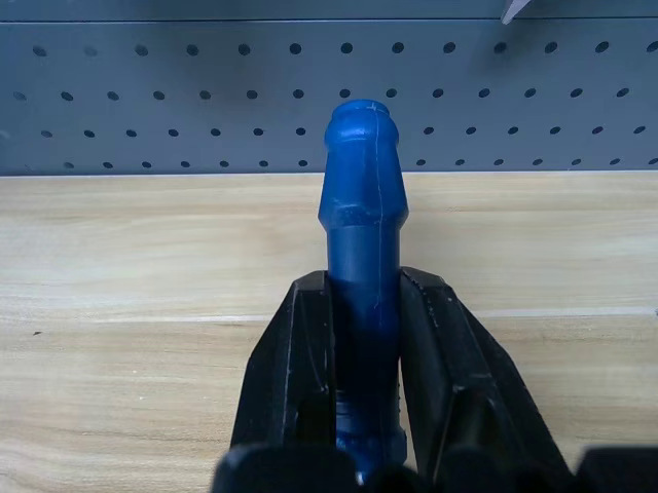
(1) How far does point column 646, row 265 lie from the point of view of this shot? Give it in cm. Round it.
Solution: 21 cm or so.
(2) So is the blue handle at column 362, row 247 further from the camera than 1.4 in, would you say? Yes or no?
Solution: Yes.
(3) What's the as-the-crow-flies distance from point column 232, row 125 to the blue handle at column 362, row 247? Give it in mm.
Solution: Just about 165 mm.
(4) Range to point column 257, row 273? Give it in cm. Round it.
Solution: Close to 21 cm.
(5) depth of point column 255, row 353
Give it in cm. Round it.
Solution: Around 8 cm.
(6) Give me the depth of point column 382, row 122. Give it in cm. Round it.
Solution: 10 cm from the camera.
